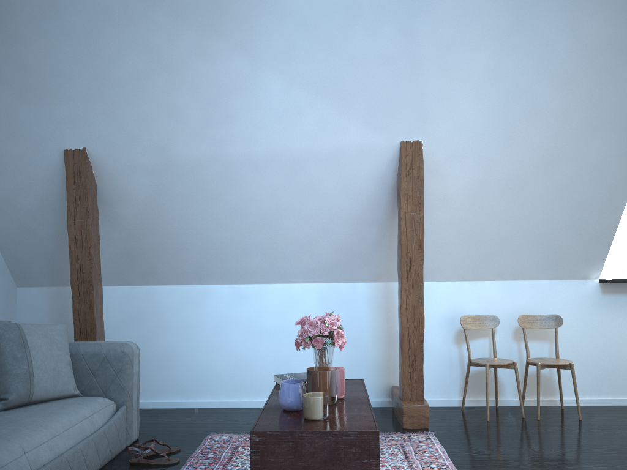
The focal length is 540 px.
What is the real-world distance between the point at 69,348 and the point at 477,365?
9.09ft

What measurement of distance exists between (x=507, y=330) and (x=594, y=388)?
2.56 feet

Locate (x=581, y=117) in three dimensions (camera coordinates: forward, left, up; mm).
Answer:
(3406, -1681, 736)

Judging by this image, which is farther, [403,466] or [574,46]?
[574,46]

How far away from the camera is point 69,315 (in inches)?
169

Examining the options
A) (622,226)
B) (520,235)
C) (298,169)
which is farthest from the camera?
(622,226)

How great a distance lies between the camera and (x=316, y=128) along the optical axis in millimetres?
3480

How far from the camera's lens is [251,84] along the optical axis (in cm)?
331

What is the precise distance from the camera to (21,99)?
3.40m

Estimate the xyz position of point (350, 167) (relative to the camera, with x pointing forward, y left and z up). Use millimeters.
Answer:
(3643, -249, 454)

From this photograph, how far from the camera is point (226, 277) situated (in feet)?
13.9

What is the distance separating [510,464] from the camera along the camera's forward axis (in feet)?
9.33

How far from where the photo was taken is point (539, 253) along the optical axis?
404 centimetres

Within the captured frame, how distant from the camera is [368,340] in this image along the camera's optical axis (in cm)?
421

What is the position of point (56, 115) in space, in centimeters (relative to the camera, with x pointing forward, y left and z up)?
(346, 164, 76)

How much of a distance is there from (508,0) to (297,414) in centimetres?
248

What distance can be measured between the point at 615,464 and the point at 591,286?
167cm

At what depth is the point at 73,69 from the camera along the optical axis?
10.8 feet

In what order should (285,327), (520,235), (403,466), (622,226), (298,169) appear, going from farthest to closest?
1. (622,226)
2. (285,327)
3. (520,235)
4. (298,169)
5. (403,466)

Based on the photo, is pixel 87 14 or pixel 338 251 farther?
pixel 338 251

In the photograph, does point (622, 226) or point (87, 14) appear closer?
point (87, 14)

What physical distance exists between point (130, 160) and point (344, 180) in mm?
1447

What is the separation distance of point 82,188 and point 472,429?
9.87ft
